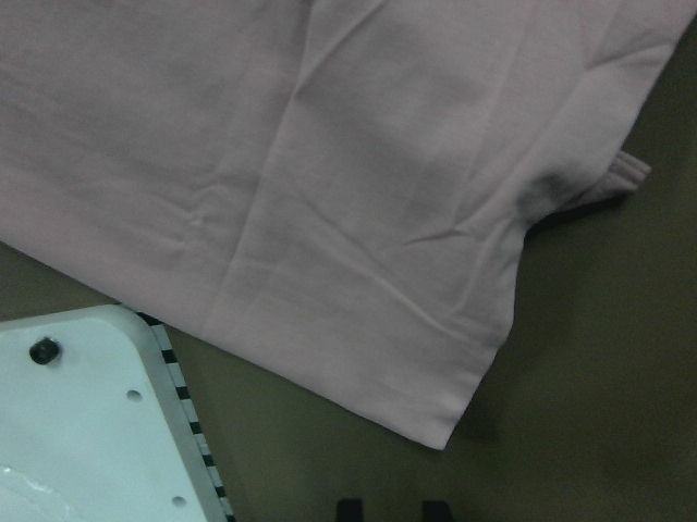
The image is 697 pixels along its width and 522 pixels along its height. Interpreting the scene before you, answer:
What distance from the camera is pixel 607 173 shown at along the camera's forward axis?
173 millimetres

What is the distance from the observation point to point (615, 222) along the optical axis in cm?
18.4

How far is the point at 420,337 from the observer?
0.203m

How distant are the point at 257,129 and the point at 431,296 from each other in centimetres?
9.2

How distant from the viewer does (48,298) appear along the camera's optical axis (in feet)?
0.744

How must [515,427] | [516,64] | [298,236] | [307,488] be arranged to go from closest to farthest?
[516,64]
[298,236]
[515,427]
[307,488]

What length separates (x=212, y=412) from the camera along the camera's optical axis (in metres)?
0.239

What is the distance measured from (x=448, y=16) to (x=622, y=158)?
0.076 meters

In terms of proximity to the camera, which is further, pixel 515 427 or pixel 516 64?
pixel 515 427

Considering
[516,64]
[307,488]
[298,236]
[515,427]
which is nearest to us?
[516,64]

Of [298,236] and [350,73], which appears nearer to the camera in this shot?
[350,73]

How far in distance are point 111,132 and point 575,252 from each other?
18.4 centimetres

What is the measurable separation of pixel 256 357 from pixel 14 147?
0.131 metres

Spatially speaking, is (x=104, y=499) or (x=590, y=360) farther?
(x=104, y=499)

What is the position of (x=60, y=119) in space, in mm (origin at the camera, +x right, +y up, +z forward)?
(-114, 55, 197)

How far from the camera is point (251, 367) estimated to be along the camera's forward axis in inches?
8.90

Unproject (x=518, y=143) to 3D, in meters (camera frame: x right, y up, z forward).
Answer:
(0.058, 0.040, 0.172)

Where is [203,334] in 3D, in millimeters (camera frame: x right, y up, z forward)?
(-63, -32, 217)

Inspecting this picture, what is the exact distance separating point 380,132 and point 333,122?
0.018m

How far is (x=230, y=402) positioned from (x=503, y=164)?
0.526 ft

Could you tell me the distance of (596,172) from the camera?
0.559 feet

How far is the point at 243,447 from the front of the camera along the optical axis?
0.245 metres

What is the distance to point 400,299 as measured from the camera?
0.652 ft
